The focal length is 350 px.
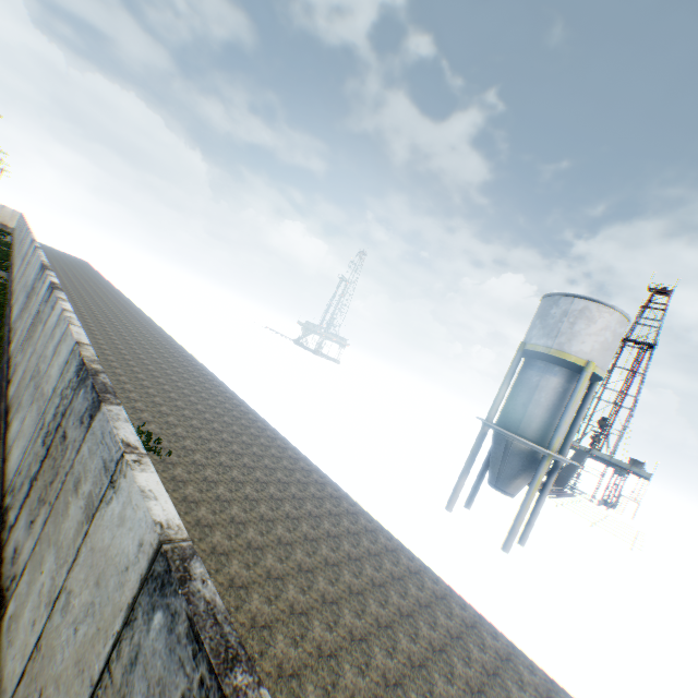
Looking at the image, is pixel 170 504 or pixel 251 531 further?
pixel 251 531

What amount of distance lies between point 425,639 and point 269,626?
405cm

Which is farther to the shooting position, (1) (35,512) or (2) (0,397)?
(2) (0,397)

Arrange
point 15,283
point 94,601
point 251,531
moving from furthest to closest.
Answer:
point 15,283 > point 251,531 > point 94,601

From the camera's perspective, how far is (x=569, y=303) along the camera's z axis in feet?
56.6

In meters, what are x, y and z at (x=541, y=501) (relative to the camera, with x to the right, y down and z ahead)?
(10.11, 7.99, 18.33)

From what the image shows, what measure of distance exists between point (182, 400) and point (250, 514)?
867 cm

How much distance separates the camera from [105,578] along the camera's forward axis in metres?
2.80

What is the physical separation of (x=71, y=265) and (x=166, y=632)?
62.8 metres

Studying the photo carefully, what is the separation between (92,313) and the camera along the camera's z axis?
86.2 ft

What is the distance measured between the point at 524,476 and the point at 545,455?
1834 millimetres

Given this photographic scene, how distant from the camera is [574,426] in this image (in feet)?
60.2

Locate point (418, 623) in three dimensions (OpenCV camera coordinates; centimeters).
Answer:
(175, 694, 884)

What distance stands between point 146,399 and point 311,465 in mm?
7729

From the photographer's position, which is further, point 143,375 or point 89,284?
point 89,284

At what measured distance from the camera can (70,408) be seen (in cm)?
489

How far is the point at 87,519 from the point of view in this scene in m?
3.37

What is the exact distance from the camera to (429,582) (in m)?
10.9

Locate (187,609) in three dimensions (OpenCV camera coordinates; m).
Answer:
(-0.95, 1.53, 2.05)

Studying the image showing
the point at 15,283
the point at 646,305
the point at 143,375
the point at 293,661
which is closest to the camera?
the point at 293,661

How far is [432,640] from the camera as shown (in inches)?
333

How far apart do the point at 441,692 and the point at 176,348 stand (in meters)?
26.5

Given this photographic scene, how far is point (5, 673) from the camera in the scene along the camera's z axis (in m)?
3.54
